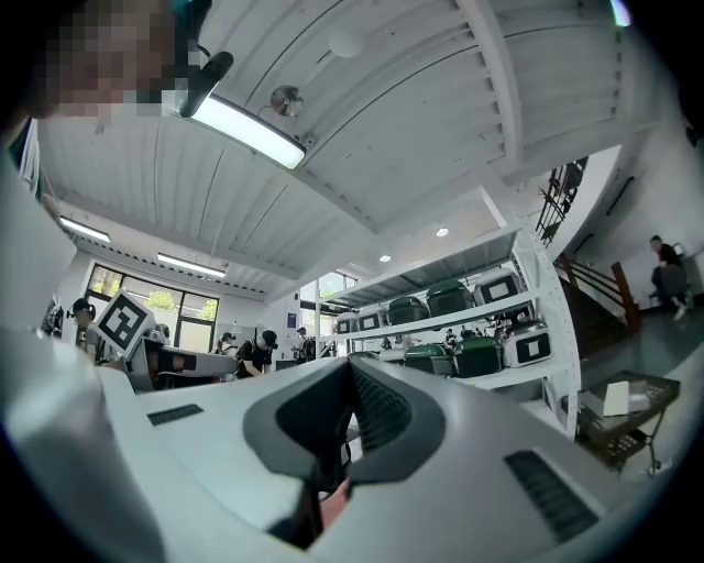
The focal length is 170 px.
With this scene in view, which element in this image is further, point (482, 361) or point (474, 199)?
point (474, 199)

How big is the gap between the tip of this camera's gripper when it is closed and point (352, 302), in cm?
194.8

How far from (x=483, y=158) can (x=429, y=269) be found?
1.40 metres

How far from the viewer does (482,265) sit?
1268mm

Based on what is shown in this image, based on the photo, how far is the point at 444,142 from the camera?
45.79 inches

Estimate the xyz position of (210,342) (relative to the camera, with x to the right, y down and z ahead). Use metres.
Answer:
(-3.621, 1.636, 3.324)

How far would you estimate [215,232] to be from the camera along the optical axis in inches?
79.50

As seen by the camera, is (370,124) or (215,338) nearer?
(370,124)

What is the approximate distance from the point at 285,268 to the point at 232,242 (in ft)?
3.76

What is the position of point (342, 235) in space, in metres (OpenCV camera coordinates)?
(-0.146, -0.646, 2.448)

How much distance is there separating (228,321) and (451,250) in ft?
15.86

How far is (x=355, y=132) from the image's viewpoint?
3.711 feet

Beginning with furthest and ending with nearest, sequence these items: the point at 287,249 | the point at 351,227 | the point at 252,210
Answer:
the point at 287,249 > the point at 351,227 > the point at 252,210

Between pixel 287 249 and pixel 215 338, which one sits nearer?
pixel 287 249

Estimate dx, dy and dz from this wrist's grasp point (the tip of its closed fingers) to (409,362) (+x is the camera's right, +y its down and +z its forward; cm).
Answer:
(42.8, 56.1, 99.9)

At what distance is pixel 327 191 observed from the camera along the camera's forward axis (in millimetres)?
1599

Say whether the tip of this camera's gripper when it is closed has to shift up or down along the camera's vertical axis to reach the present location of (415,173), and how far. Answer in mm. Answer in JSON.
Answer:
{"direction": "up", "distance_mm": 1164}

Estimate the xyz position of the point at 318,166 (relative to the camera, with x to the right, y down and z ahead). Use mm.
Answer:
(-328, -1087, 1411)

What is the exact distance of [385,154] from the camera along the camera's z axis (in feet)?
4.37

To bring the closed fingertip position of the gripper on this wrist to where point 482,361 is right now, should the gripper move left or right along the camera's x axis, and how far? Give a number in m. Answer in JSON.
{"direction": "right", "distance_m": 0.809}

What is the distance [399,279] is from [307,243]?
66.91 inches

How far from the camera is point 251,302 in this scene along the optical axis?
4.21 m

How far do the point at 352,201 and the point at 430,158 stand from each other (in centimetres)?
97.0

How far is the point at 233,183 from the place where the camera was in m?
1.40

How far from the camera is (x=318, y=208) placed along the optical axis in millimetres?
1917

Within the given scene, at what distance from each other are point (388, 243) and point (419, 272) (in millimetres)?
991

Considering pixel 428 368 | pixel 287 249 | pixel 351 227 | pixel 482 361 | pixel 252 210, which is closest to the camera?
pixel 482 361
